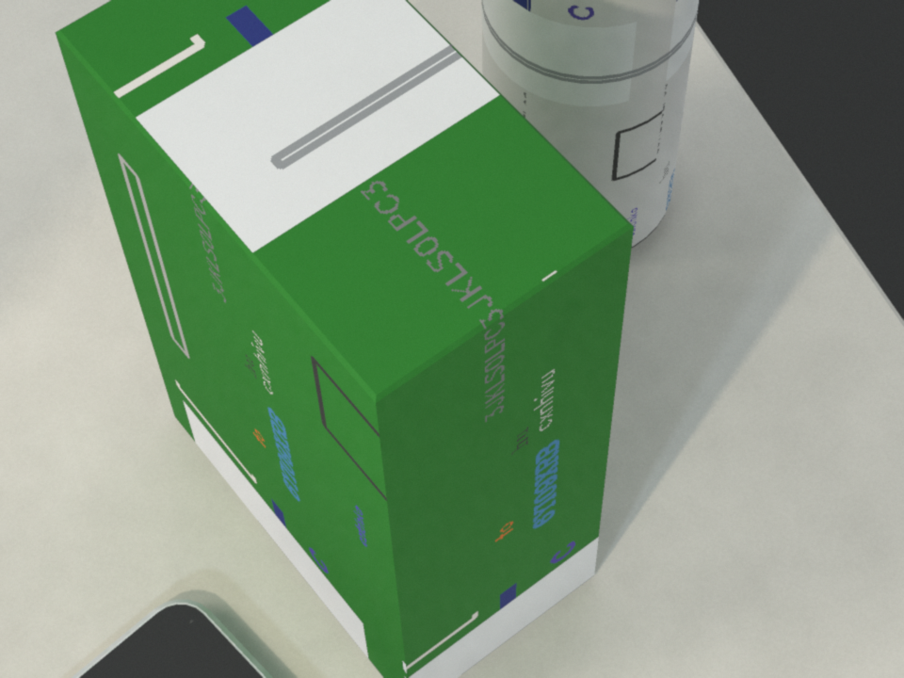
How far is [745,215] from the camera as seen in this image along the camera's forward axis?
1.751 feet

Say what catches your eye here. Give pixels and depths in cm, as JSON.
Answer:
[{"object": "box", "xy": [366, 303], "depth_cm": 33.4}]

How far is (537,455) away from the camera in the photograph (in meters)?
0.393

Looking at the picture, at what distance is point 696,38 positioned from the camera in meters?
0.566

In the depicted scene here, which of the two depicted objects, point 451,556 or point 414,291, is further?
point 451,556

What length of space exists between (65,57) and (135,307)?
158 mm

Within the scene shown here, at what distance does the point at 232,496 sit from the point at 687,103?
0.582 feet

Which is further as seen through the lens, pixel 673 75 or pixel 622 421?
pixel 622 421

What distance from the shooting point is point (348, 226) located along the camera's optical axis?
0.342 metres

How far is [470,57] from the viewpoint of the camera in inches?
22.20

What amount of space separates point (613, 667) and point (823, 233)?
0.142 meters

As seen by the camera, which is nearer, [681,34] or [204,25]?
[204,25]

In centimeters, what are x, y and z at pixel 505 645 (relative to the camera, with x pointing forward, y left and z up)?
(47.1, -1.3, -7.6)

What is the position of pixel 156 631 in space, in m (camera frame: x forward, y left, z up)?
(0.466, 0.072, -0.072)

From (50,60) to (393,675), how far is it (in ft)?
0.737

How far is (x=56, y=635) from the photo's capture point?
0.475 metres

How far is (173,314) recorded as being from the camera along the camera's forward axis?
427mm

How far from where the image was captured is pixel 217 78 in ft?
1.180
